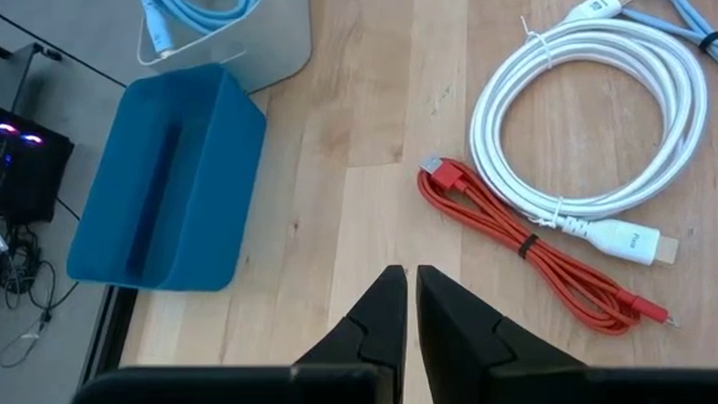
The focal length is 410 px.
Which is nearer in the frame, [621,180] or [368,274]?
[621,180]

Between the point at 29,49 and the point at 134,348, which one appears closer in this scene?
the point at 134,348

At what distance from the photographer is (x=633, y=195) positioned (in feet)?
0.712

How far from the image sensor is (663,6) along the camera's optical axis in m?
0.259

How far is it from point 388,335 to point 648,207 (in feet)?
0.749

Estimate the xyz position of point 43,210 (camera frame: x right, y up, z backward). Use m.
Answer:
(-1.538, -0.043, -1.995)

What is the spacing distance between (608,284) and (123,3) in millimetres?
2935

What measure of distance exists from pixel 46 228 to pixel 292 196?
2214 mm

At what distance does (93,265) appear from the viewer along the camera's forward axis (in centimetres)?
33.8

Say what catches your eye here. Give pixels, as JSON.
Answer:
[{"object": "white cable coil", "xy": [587, 121]}, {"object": "red cable", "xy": [530, 249]}]

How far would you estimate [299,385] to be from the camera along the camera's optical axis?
35 mm

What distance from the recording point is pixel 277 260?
0.328 m

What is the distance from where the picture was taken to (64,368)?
64.07 inches

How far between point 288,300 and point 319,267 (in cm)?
3.6

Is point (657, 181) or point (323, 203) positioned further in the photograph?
point (323, 203)

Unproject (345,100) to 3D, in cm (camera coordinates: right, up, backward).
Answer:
(-1.1, 8.7, -35.1)

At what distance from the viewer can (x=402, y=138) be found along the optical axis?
0.314 m

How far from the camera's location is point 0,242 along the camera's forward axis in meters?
1.996
